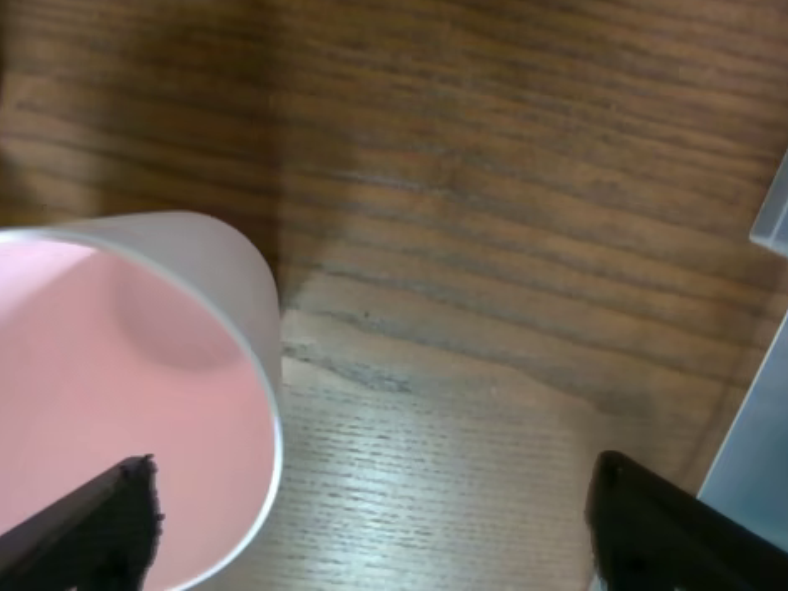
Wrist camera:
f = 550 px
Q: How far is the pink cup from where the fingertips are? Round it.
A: It's 0.10 m.
